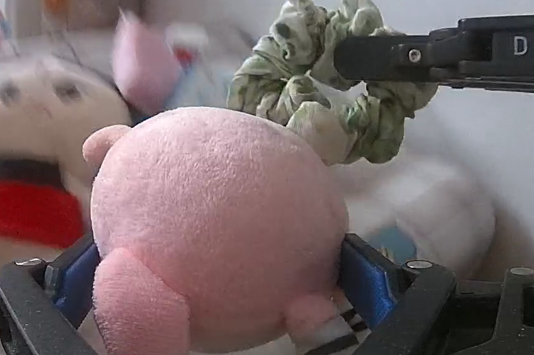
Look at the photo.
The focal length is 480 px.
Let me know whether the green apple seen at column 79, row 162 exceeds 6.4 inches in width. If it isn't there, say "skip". skip
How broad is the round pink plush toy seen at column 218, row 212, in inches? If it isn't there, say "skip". approximately 2.6 inches
